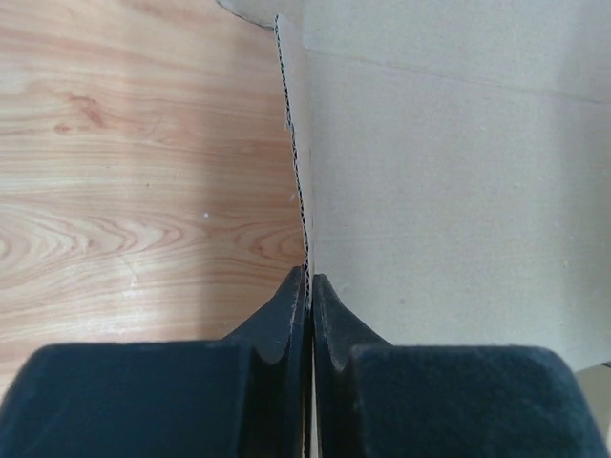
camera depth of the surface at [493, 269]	30.0cm
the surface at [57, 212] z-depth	23.1cm
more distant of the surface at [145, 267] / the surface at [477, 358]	the surface at [145, 267]
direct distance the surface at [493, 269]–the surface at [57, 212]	31.7cm
